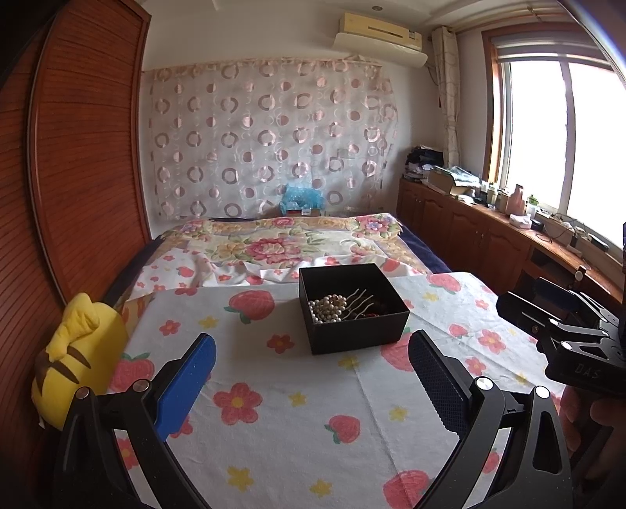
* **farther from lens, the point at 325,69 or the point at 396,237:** the point at 325,69
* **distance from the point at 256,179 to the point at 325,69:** 1.2 m
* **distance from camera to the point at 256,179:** 2.0 m
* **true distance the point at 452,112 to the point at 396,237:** 1.5 m
